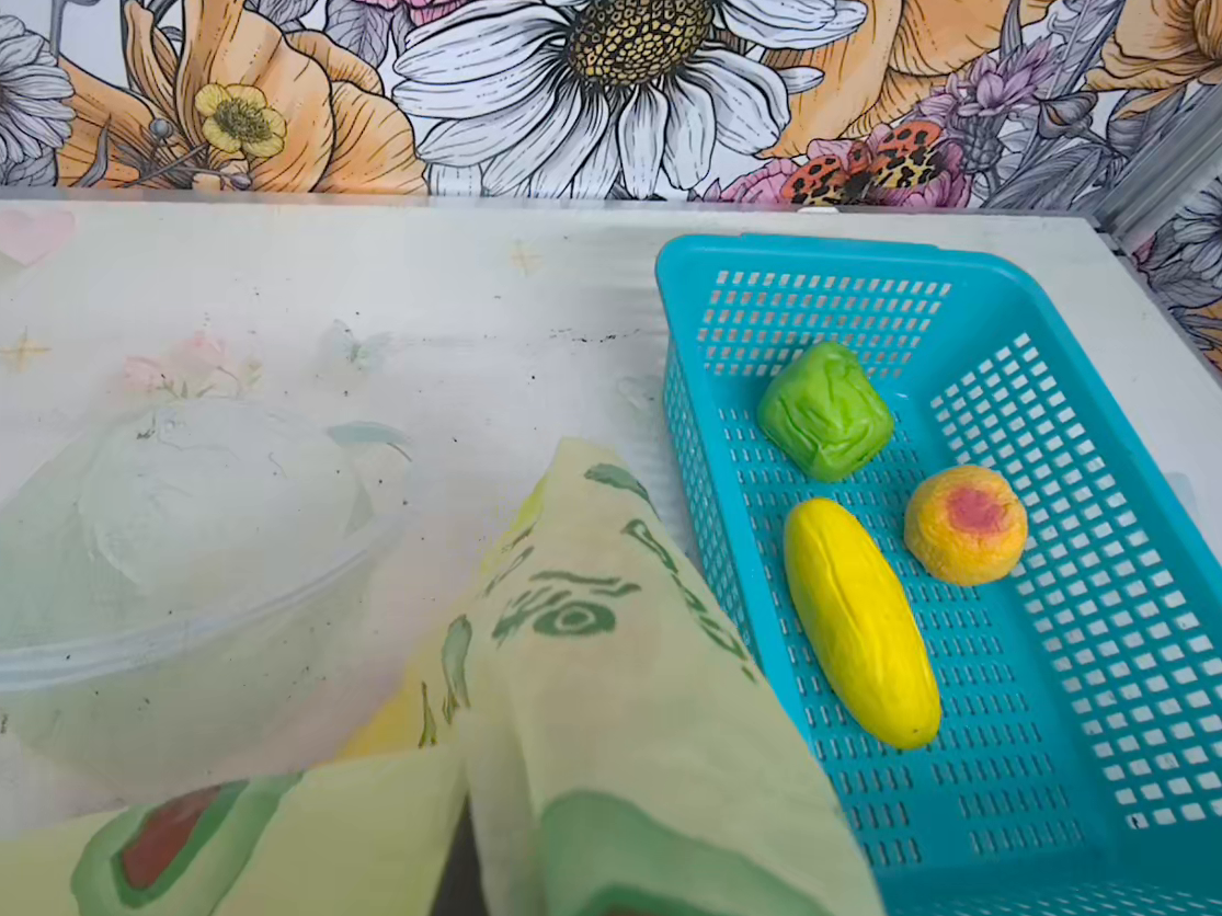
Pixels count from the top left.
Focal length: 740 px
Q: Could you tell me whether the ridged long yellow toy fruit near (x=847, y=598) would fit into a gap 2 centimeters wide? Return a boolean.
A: false
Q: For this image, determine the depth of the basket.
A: 37.8 centimeters
